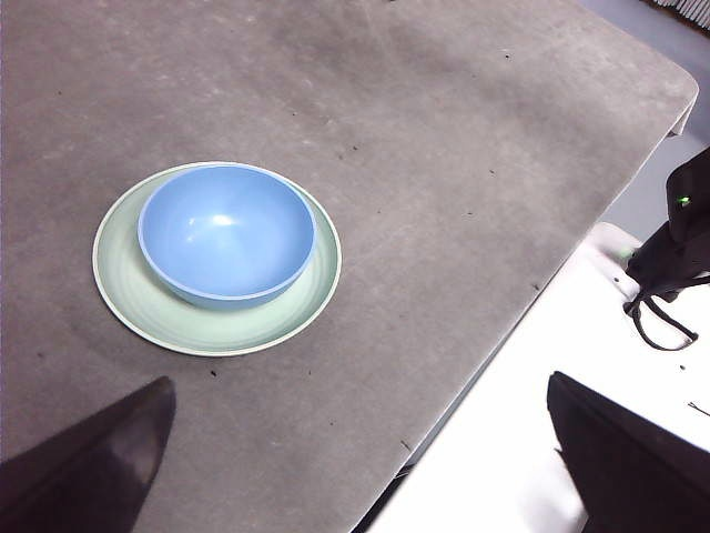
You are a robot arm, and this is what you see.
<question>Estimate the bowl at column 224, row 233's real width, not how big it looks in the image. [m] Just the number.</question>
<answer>0.141</answer>
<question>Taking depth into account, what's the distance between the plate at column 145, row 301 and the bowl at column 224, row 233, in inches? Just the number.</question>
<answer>3.6</answer>
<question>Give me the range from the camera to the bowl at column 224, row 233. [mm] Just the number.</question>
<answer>456</answer>
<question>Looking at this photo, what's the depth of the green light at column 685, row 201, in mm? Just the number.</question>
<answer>467</answer>
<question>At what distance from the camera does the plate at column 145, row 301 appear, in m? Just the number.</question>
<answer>0.406</answer>
